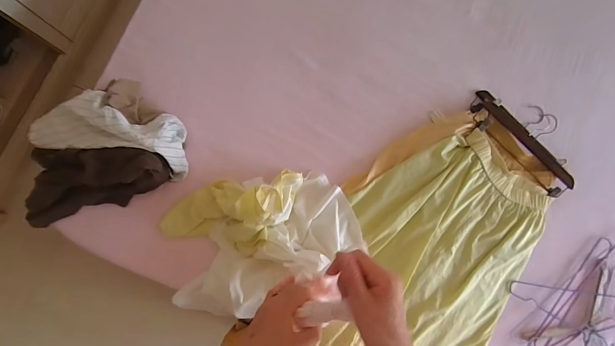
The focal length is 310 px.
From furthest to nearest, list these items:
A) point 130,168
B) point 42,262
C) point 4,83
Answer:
point 42,262, point 4,83, point 130,168

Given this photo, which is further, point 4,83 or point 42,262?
point 42,262

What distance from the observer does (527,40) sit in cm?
86.3

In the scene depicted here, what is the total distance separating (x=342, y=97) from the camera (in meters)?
0.840

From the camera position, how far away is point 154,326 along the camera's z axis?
53.50 inches

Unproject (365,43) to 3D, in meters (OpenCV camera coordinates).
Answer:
(0.156, -0.350, 0.842)

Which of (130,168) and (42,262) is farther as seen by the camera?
(42,262)

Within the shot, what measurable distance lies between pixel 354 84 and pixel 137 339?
1.369 metres

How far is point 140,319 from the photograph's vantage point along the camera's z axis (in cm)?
136.2

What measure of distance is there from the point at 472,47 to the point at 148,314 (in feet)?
5.181

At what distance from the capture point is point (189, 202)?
2.394 ft

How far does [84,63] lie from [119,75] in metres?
0.636

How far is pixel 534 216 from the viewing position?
781 millimetres

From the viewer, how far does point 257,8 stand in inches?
33.69

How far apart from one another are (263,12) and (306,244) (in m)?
0.633

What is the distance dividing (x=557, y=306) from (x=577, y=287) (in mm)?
78

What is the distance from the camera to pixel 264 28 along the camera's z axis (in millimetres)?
856

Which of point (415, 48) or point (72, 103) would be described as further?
point (415, 48)

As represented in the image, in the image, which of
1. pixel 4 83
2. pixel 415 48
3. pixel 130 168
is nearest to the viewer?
pixel 130 168

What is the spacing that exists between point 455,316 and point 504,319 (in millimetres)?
142

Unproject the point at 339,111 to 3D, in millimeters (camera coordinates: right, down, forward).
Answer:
(86, -165, 841)

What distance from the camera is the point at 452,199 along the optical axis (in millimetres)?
760

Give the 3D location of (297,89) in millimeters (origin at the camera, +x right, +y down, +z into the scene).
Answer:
(-27, -227, 846)
